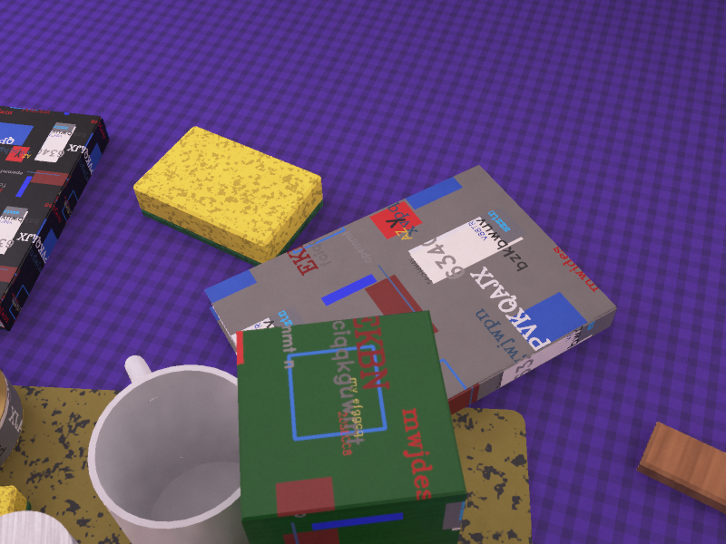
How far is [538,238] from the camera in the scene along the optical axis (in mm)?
525

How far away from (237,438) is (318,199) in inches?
7.84

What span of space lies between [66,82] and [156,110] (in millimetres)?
87

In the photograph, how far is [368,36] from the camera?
0.70m

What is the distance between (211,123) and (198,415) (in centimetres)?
29.5

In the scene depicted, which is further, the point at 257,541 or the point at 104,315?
the point at 104,315

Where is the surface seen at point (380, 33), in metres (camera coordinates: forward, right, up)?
(0.700, 0.015, 0.206)

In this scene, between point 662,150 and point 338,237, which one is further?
point 662,150

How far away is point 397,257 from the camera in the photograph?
0.52 metres

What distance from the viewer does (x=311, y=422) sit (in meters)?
0.25

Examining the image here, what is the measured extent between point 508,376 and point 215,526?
20.5 cm

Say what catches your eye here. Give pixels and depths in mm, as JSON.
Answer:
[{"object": "sponge", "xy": [230, 196], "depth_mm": 545}, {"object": "box", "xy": [347, 434], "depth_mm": 251}, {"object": "mug", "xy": [171, 456], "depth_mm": 429}]

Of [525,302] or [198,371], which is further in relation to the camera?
[525,302]

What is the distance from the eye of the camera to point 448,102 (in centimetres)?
64.3

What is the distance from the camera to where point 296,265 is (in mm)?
516

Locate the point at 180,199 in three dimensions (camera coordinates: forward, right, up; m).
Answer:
(0.544, -0.122, 0.048)

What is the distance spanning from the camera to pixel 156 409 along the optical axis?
1.288ft

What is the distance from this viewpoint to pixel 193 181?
0.55 metres
